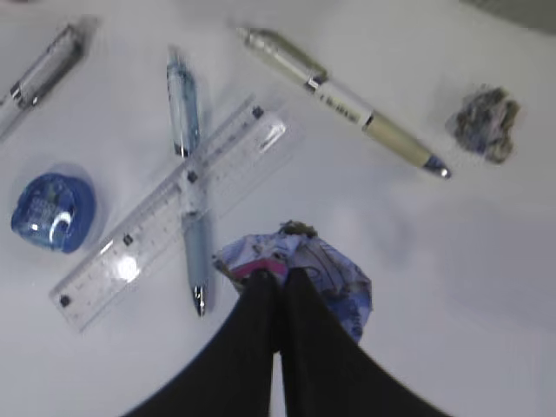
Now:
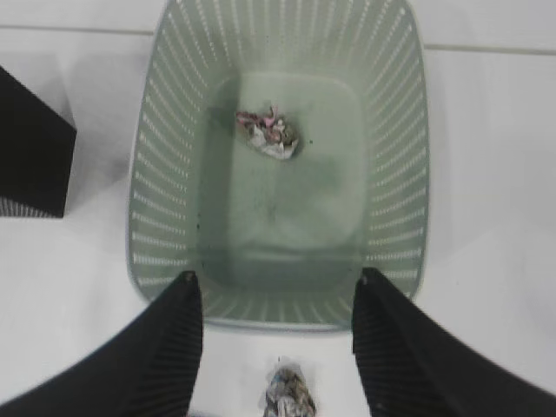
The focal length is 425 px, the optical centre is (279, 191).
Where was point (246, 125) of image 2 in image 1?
out of view
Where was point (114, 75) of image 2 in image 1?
out of view
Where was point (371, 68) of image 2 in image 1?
out of view
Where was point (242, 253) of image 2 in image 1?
out of view
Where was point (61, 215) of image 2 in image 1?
out of view
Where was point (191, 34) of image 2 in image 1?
out of view
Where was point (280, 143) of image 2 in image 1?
out of view
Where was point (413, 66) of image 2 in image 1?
out of view
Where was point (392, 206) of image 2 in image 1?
out of view
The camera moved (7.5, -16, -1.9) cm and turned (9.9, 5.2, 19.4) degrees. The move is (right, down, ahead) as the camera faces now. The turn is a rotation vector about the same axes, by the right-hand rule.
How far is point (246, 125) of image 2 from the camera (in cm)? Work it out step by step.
Same point in image 1: out of view, so can't triangulate
Estimated depth: about 29.4 cm
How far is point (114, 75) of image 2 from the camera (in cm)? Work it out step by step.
Same point in image 1: out of view, so can't triangulate
Estimated depth: about 33.6 cm
